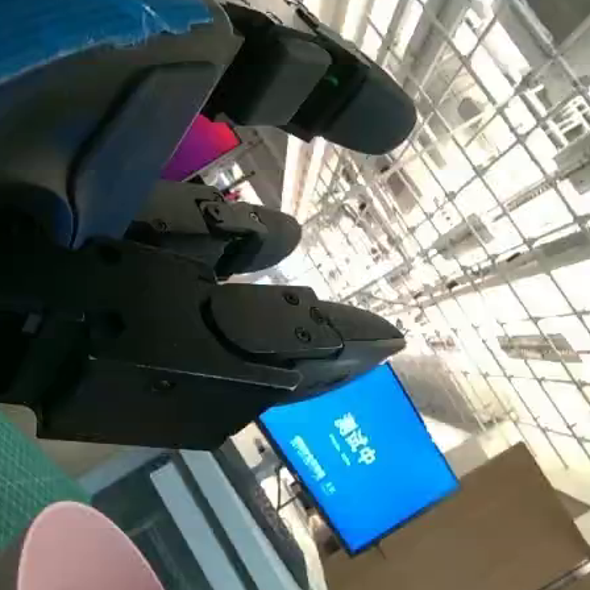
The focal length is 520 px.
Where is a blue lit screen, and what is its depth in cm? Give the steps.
Location: (362, 461)
Opposite edges: (304, 487), (417, 414)
Size in pixels = √((417 - 304)² + (487 - 414)²) = 135 px
Real size ≈ 33.2 cm
Depth = focal length × real size / size in pixels = 520 × 33.2 / 135 = 127.9 cm
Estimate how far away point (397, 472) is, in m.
1.25
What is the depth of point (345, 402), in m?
1.23
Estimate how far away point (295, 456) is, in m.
1.20
